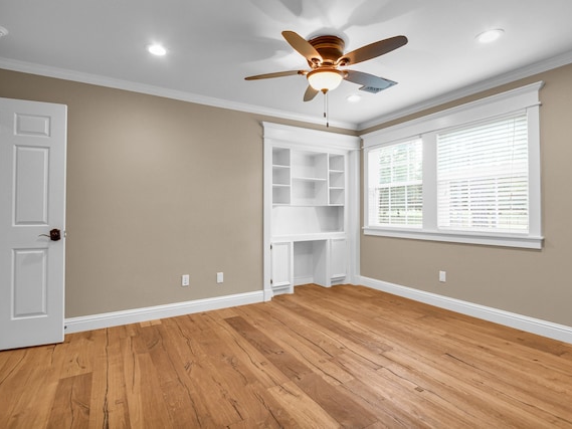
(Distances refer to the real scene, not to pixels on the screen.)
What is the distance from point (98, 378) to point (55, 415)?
424 millimetres

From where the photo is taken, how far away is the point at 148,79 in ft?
10.9

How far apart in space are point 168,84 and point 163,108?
28 centimetres

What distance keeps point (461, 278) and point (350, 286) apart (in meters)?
1.71

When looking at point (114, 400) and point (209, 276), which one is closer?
point (114, 400)

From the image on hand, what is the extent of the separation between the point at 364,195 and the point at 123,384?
4.10 metres

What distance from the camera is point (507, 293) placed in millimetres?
3351

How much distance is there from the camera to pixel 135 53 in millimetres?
2784

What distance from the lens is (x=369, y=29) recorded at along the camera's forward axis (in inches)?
97.0

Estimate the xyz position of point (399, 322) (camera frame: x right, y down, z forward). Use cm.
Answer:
(125, 118, 345)

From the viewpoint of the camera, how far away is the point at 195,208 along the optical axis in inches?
149

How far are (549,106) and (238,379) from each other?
3.74 meters

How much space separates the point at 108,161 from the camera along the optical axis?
10.8 ft

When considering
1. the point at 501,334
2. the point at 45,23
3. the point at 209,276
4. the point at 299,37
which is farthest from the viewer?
the point at 209,276

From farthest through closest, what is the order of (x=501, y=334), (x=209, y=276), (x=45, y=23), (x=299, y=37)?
(x=209, y=276) → (x=501, y=334) → (x=45, y=23) → (x=299, y=37)

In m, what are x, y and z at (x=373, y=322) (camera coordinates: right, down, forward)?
(0.96, 1.19, 3.46)

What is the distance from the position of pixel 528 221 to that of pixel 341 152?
107 inches

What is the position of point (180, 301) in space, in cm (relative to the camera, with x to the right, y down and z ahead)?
(-125, 104, 367)

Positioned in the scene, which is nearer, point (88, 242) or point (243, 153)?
point (88, 242)

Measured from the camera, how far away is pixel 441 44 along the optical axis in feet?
8.93

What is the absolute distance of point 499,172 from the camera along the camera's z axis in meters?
3.42

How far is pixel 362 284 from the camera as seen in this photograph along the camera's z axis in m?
5.10

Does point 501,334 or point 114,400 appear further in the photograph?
point 501,334
